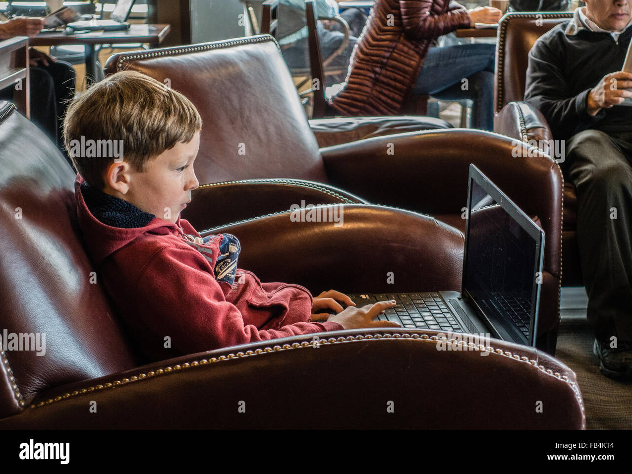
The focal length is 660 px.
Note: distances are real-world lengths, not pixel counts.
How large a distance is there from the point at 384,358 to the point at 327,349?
0.23 feet

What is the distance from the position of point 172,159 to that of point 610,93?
146cm

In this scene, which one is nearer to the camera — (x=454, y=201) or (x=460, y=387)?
(x=460, y=387)

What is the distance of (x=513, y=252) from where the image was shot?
3.55 ft

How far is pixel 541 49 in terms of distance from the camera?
2.15 m

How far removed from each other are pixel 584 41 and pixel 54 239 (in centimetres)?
188

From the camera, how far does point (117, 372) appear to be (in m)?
0.83

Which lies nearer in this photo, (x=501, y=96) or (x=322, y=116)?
(x=501, y=96)

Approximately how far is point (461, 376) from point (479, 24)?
2606mm

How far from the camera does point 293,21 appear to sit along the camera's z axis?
330 cm

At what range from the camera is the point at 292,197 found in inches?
58.9

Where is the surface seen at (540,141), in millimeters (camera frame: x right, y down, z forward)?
(633, -269, 1860)

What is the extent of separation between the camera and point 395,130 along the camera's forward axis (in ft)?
6.83

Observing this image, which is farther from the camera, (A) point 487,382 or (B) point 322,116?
(B) point 322,116

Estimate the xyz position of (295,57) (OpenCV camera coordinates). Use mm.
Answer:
(-104, -921, 3381)

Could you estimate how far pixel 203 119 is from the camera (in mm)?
1546

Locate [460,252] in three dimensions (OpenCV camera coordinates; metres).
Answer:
(0.29, 0.03, 1.35)

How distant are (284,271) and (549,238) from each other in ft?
2.41

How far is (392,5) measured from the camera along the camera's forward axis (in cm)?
281

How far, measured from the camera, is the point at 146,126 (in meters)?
0.90

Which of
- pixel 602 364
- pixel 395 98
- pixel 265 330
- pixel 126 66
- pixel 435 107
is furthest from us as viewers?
pixel 435 107

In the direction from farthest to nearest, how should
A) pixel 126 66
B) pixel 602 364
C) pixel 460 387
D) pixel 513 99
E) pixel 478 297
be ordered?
pixel 513 99 > pixel 602 364 > pixel 126 66 > pixel 478 297 > pixel 460 387

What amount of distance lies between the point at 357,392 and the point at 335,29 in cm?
364
